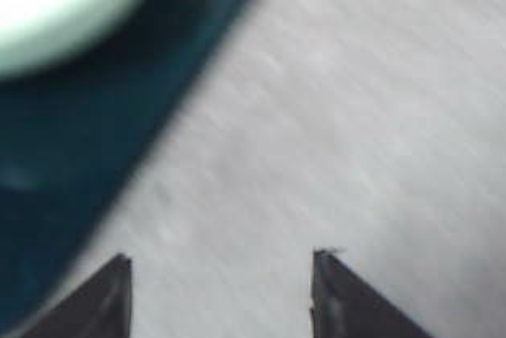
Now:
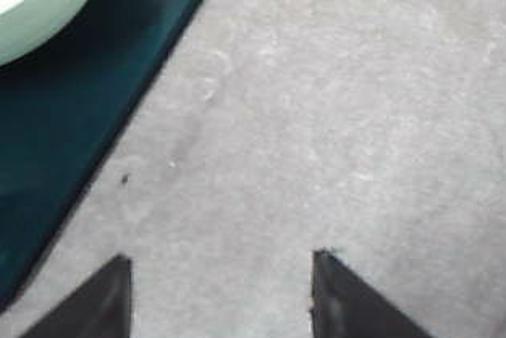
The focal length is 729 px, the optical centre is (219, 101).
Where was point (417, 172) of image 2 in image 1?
[482, 207]
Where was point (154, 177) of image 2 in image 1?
[193, 192]
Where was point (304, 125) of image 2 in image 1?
[359, 145]
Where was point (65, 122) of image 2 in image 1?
[100, 126]
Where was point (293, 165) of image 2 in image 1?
[344, 190]
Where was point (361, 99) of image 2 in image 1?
[423, 120]
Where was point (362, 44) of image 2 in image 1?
[427, 58]
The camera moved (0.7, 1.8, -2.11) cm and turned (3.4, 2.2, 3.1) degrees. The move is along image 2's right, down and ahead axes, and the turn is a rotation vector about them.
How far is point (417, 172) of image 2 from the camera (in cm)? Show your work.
In image 1: (482, 207)
Lens distortion: small
With the camera's turn undone = (482, 207) rotated by (-3.4, -2.2, -3.1) degrees = (460, 236)
Parallax in y = 236 - 172 = 64 px
Pixels from centre = 236 - 101 = 135 px
Depth = (focal length * move down - pixels from centre * move ahead) / parallax = (729 * 1.8 - 135 * (-2.11)) / 64 = (1312.2 - (-284.85)) / 64 = 1597.05 / 64 = 25.0 cm
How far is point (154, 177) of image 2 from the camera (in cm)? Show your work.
In image 1: (193, 192)
Lens distortion: small
With the camera's turn undone = (193, 192) rotated by (-3.4, -2.2, -3.1) degrees = (171, 239)
Parallax in y = 239 - 177 = 62 px
Pixels from centre = 239 - 101 = 138 px
Depth = (focal length * move down - pixels from centre * move ahead) / parallax = (729 * 1.8 - 138 * (-2.11)) / 62 = (1312.2 - (-291.18)) / 62 = 1603.38 / 62 = 25.9 cm
